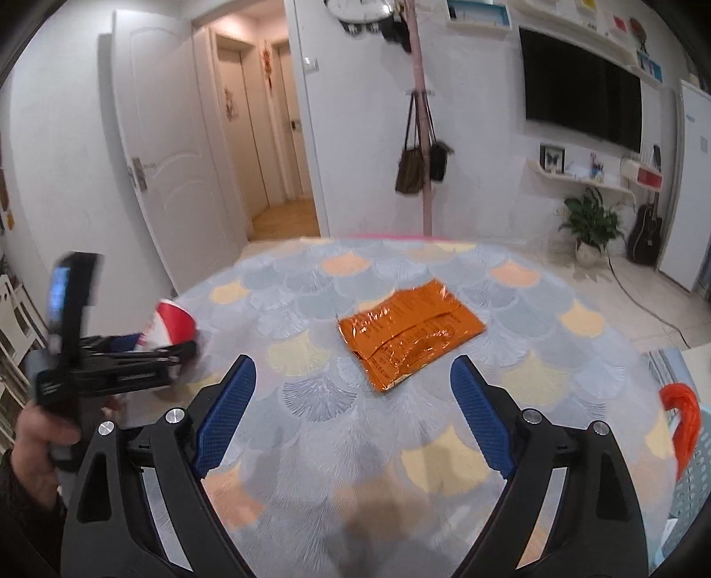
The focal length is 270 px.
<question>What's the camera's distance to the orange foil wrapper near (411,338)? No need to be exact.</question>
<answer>around 21 cm</answer>
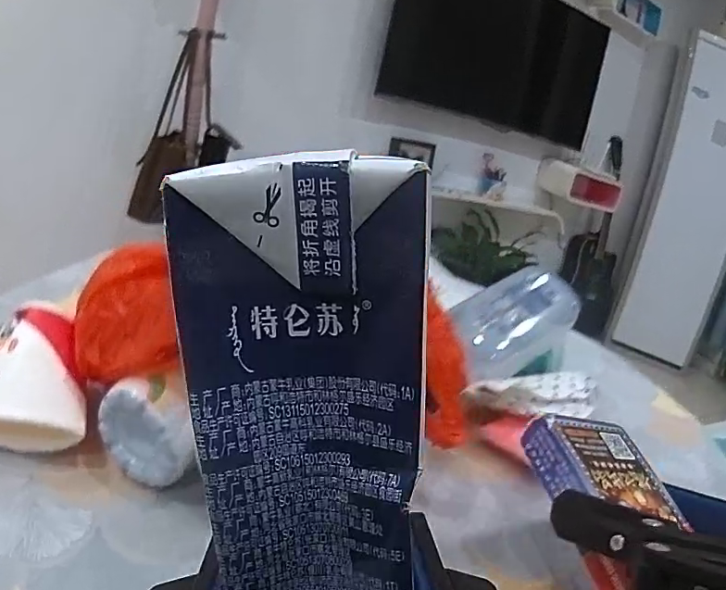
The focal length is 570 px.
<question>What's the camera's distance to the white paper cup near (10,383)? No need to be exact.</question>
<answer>around 23 cm</answer>
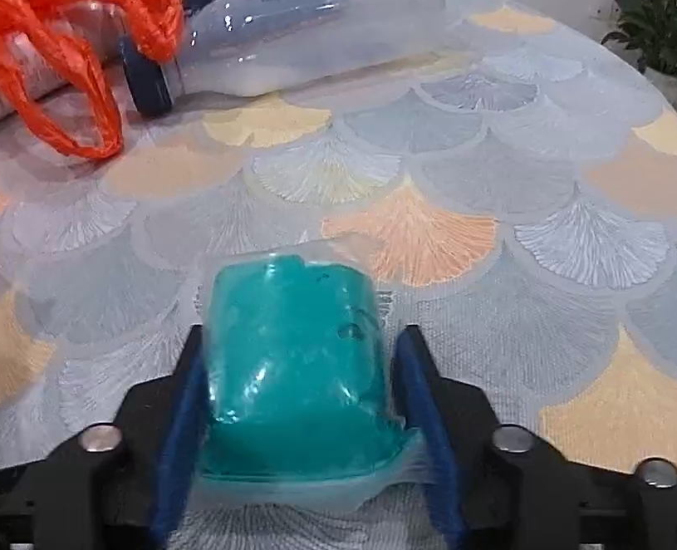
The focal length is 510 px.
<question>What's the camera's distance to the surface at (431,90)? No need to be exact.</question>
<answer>around 23 cm</answer>
